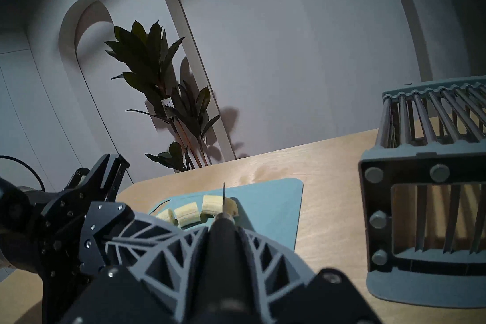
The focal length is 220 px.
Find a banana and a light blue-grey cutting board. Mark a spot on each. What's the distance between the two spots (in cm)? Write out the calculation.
Banana: at (187, 214), depth ≈ 28.1 cm
Light blue-grey cutting board: at (268, 205), depth ≈ 27.9 cm
Difference in the image plane ≈ 10.6 cm
Depth difference = 28.1 - 27.9 = 0.2 cm
Straight-line distance = sqrt(difference in the image plane^2 + depth difference^2) = sqrt(10.6^2 + 0.2^2) = 10.6 cm
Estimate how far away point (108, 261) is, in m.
0.126
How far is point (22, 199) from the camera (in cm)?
11.6
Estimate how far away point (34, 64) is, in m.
1.935
